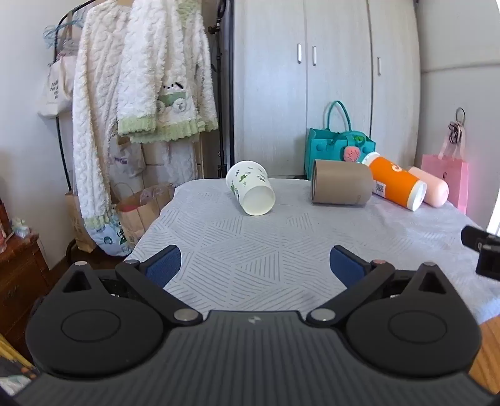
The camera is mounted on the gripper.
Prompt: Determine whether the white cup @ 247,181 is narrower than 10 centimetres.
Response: Yes

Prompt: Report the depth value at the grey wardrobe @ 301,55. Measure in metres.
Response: ~0.910 metres

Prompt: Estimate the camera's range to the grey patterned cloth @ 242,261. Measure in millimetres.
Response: ~251 millimetres

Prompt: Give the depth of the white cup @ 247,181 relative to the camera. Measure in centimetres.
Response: ~34.5 centimetres

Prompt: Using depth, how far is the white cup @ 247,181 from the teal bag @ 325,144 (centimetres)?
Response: ~62.2 centimetres

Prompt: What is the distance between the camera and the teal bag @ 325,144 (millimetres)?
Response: ~866 millimetres

